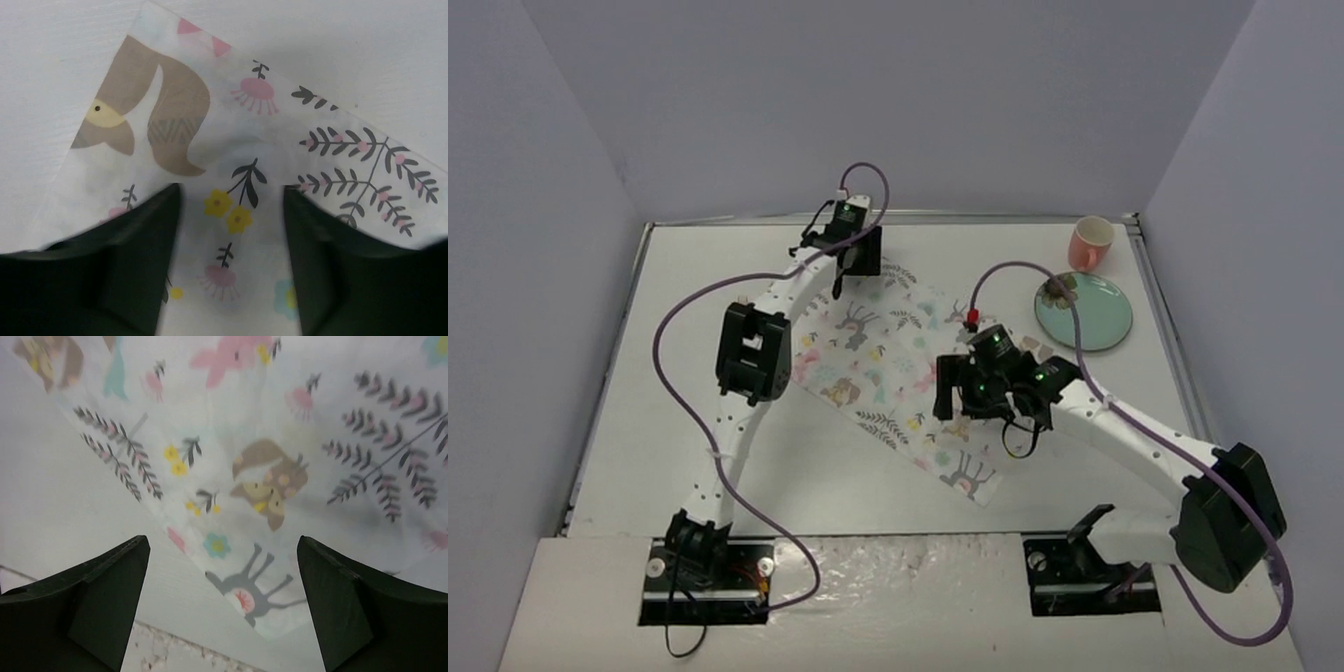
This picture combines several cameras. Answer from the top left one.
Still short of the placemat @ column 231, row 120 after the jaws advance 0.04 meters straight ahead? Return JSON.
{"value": false}
